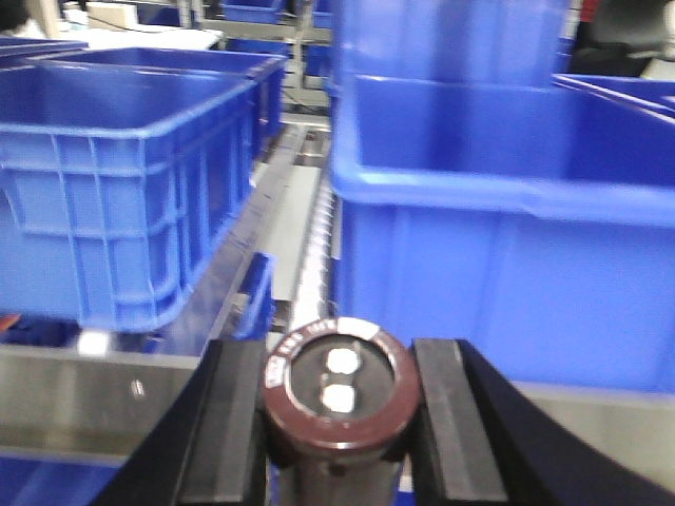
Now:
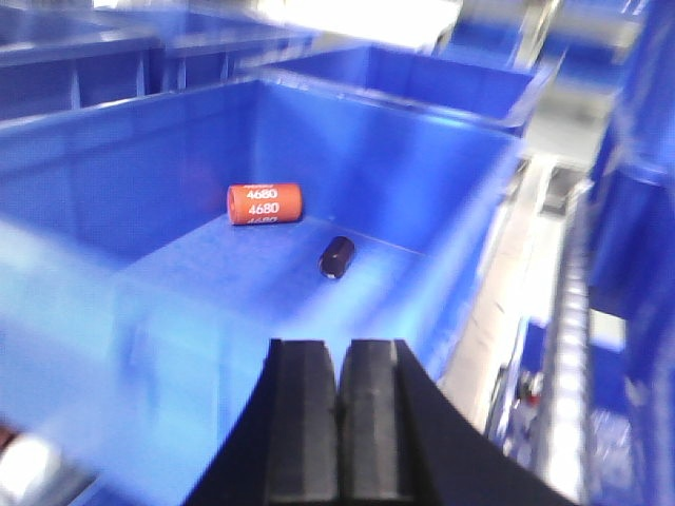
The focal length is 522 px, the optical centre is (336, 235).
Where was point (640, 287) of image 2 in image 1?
hidden
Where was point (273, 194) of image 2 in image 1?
hidden
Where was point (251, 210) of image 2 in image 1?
hidden
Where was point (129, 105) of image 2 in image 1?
out of view
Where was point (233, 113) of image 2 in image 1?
[23, 92]
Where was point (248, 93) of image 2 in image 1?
[33, 76]
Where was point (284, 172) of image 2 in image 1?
hidden
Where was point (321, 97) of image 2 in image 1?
[99, 72]
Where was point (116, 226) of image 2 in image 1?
out of view
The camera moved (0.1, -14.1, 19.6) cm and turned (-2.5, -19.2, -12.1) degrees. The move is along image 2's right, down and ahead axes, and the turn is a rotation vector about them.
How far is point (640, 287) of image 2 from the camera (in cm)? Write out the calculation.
In image 1: hidden, so can't triangulate
Estimated depth ≈ 44.5 cm
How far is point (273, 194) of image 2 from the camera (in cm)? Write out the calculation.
In image 1: hidden, so can't triangulate
Estimated depth ≈ 59.7 cm
